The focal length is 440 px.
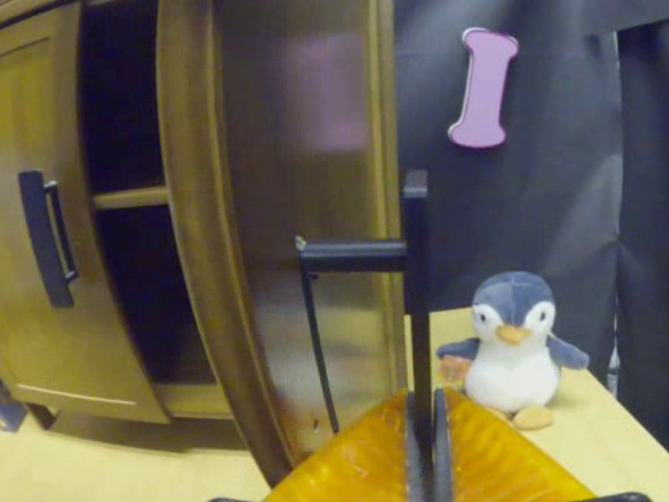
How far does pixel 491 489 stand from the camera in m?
0.082

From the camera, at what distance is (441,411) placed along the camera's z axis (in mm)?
116

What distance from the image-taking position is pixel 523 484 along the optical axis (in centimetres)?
8.0

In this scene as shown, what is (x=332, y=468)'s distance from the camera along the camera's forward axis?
3.81 inches

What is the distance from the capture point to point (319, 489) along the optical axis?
89mm

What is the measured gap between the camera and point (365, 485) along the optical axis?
9.1cm

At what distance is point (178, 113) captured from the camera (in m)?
0.090

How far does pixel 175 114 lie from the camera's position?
3.55 inches

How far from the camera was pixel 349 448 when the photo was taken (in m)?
0.105
